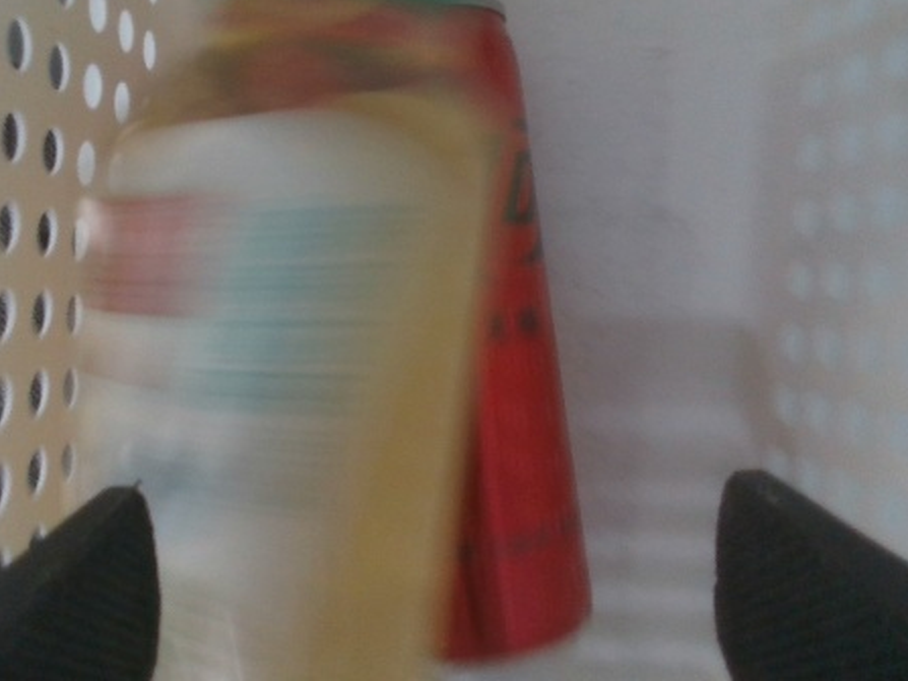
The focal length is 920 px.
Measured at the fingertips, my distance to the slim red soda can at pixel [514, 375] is 0.088 metres.
